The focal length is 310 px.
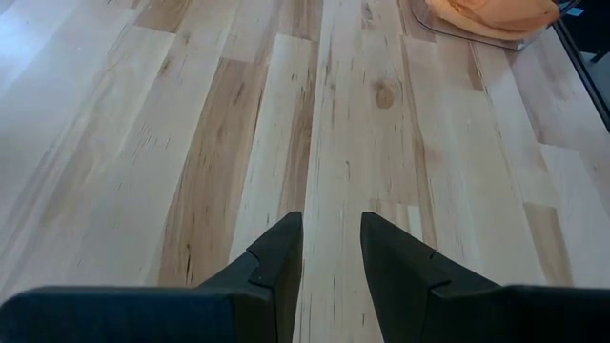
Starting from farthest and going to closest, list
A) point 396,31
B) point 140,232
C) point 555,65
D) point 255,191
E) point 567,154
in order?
point 555,65, point 396,31, point 567,154, point 255,191, point 140,232

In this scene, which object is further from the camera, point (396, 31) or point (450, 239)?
point (396, 31)

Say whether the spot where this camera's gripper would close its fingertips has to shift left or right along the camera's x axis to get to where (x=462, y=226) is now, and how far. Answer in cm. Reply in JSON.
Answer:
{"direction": "right", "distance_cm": 10.9}

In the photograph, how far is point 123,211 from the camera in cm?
19.4

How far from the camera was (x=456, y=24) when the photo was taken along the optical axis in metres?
0.36

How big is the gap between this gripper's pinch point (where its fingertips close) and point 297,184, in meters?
0.12

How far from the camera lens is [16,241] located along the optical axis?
6.88 inches

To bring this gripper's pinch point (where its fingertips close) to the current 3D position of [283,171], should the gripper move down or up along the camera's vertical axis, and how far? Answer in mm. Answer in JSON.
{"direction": "up", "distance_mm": 21}

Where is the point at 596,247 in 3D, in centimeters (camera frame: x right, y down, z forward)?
(23.4, 5.9, 24.7)

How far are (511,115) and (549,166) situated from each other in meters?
0.06

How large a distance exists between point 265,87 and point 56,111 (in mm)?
155

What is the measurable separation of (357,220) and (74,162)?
0.20m

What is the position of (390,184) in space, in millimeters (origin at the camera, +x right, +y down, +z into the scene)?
(65, 8, 241)

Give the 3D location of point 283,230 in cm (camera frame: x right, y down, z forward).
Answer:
(-0.7, 1.6, 8.8)

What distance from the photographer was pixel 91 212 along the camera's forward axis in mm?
190

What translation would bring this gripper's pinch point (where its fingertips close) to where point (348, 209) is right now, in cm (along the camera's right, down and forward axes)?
(2.0, 0.6, 11.5)

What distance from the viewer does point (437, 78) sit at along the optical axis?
31.6 centimetres

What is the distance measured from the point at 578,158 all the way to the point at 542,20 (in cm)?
16.5

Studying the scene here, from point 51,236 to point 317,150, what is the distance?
180 millimetres

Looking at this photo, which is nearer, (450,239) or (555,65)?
(450,239)

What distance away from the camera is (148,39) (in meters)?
0.27

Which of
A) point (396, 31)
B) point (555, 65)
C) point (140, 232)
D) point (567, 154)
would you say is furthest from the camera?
point (555, 65)

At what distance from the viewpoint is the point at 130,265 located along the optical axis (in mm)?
180

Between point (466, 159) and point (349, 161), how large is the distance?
0.11 metres

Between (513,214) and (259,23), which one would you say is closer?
(513,214)

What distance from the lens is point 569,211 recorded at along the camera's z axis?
0.26 meters

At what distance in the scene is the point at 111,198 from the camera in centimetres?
19.6
